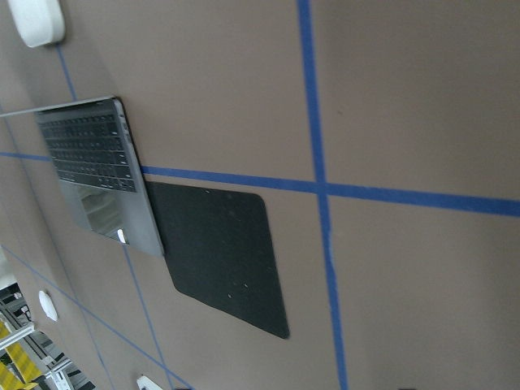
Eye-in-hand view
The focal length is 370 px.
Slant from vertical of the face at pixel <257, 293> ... 89°
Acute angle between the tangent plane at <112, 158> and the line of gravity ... 90°
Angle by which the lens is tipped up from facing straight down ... 49°
